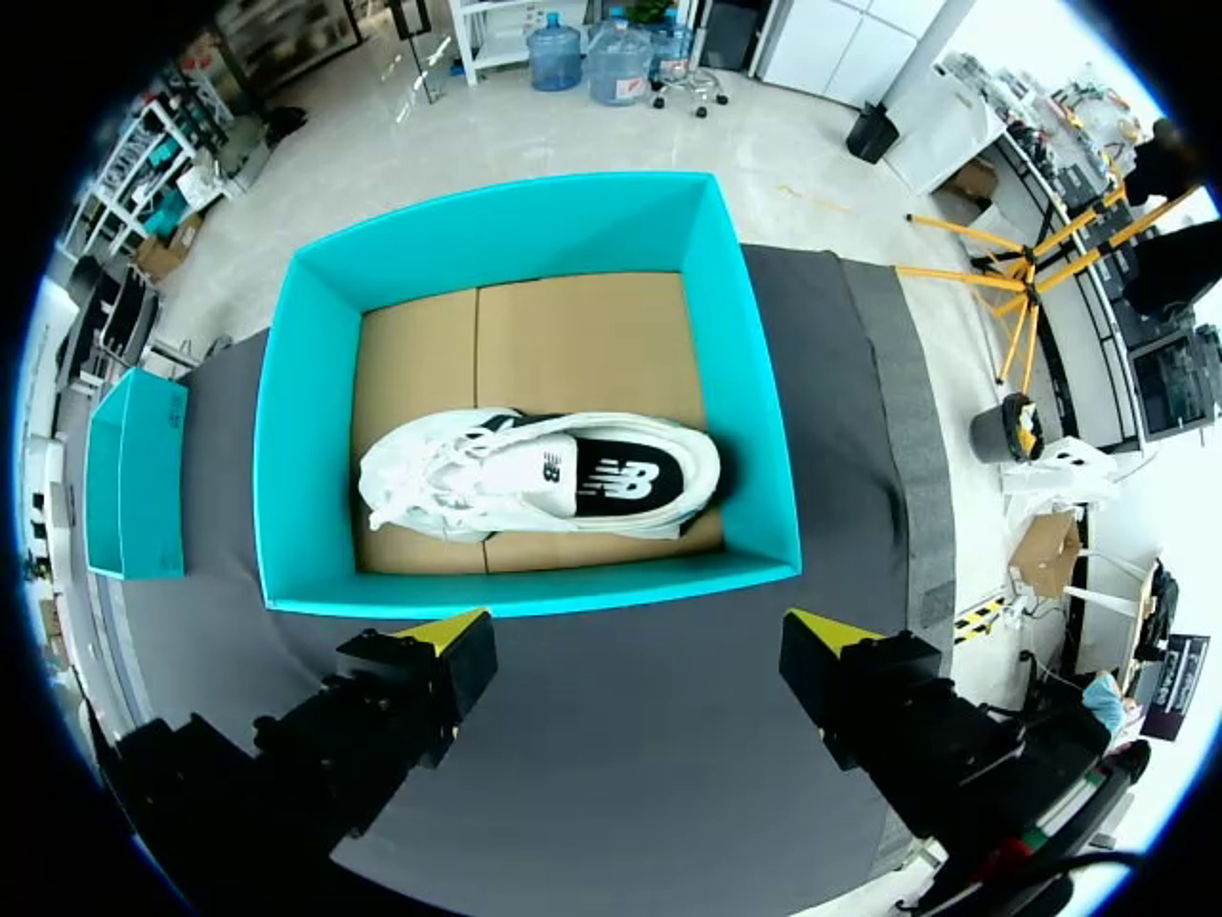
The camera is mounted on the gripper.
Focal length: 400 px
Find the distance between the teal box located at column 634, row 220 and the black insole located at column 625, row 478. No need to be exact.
22 cm
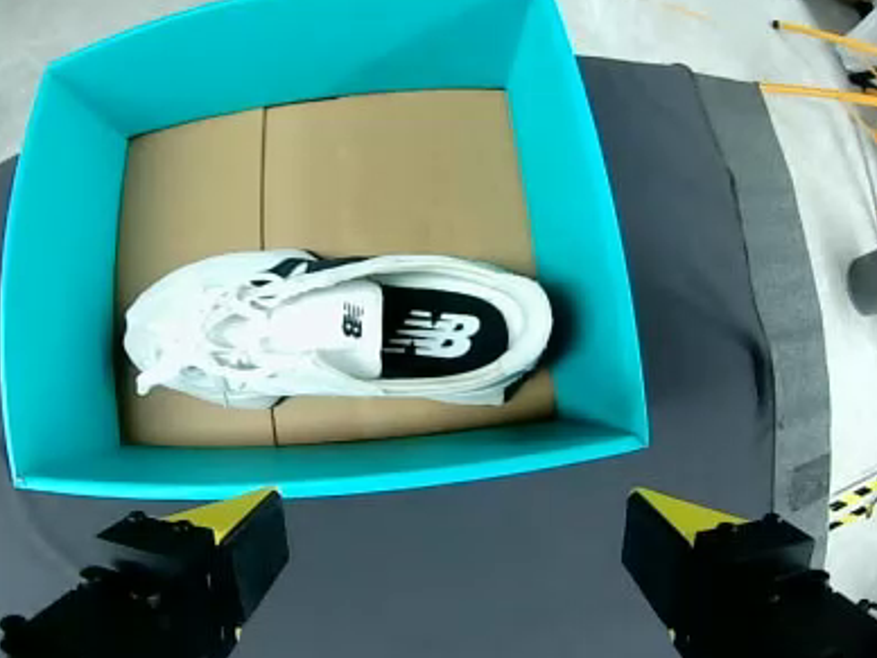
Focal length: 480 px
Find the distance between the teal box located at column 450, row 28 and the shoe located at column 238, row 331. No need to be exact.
25 cm
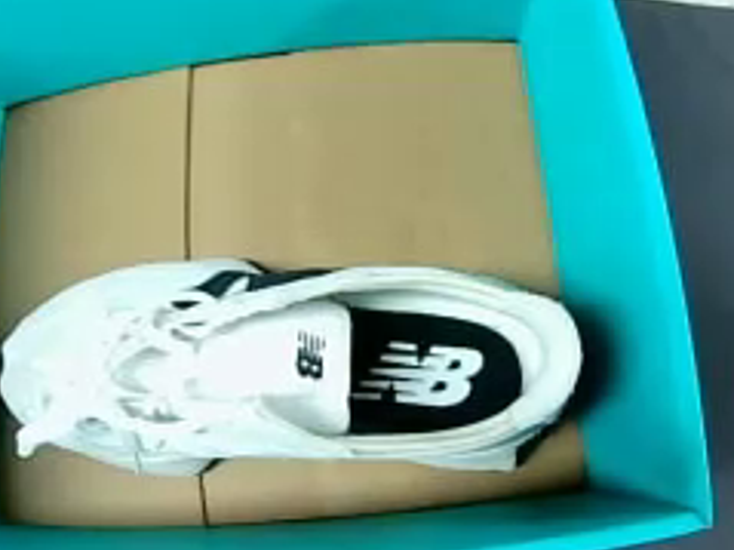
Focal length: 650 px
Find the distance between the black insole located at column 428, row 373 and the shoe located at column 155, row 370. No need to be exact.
12 cm
